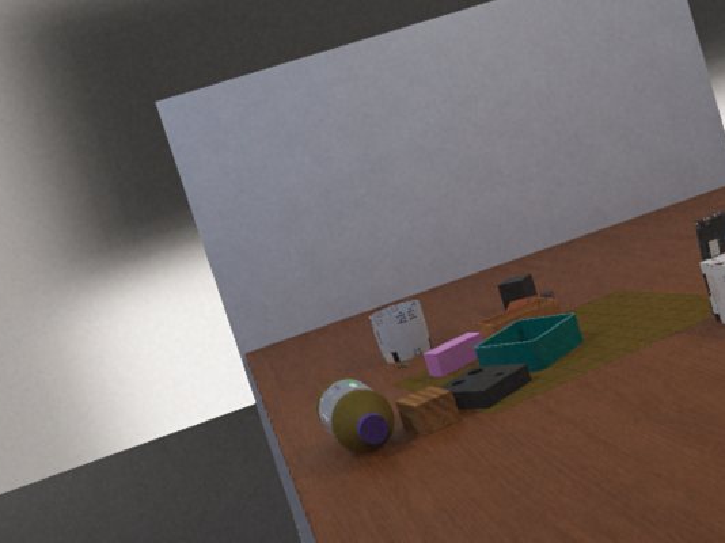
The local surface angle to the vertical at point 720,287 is 0 deg.
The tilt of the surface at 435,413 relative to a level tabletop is 90 deg.
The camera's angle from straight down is 83 deg.
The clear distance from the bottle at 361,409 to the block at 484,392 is 6.1 cm.
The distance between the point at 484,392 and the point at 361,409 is 14.0 cm.
